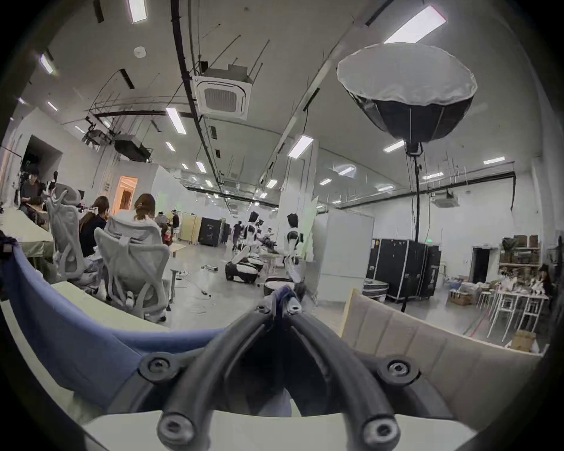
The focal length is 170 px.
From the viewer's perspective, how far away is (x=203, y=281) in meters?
2.865

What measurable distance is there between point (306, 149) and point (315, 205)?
11.731 feet

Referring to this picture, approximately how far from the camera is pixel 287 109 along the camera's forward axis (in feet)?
13.890

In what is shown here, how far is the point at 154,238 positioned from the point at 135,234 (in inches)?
4.56

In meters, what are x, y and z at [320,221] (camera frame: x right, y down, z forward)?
(0.776, -0.075, 3.369)

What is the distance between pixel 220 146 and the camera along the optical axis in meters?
6.775

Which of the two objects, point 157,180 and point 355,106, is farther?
point 157,180

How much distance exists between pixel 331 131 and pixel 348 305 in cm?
566.7

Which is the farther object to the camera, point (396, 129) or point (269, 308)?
point (396, 129)

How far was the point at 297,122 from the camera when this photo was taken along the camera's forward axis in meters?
4.924

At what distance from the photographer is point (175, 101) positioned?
127.89 inches

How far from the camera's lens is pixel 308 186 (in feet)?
19.611

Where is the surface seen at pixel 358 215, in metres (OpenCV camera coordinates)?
(1.439, -0.186, 2.954)

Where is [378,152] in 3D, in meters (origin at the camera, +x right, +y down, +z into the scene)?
(3.640, -2.781, 5.351)

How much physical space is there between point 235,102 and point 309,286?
3.726m

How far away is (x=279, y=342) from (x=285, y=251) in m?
2.634

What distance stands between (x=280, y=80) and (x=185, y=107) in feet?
8.663

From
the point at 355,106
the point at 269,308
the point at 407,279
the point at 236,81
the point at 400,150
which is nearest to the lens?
the point at 269,308

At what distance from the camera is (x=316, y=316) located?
7.274 feet

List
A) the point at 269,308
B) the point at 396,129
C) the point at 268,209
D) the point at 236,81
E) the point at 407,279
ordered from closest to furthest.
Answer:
the point at 269,308 < the point at 396,129 < the point at 236,81 < the point at 407,279 < the point at 268,209

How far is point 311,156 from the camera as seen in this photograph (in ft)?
19.690

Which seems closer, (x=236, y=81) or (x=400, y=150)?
(x=236, y=81)

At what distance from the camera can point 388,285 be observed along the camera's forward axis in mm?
3212
